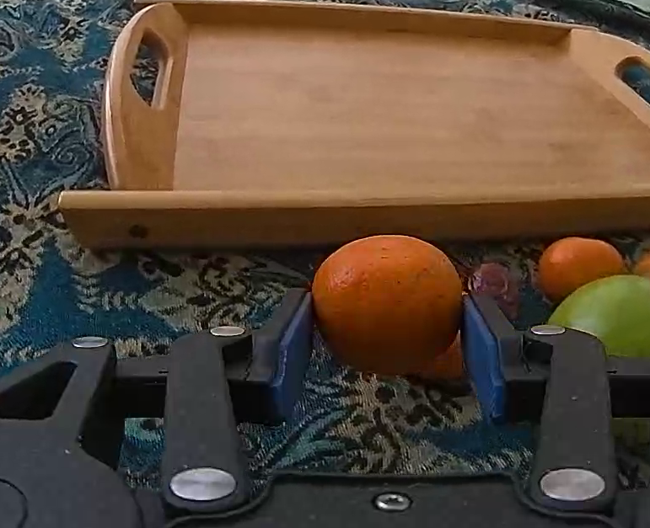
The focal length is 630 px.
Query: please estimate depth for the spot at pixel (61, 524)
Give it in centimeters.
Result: 5.8 cm
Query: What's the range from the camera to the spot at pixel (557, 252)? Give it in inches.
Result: 9.5 in
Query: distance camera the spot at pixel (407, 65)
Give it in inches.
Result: 15.7 in
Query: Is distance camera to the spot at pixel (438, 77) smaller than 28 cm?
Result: nope
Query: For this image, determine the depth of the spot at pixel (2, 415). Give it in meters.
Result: 0.083 m
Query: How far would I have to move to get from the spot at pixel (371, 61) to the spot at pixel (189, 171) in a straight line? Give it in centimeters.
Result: 17.5 cm
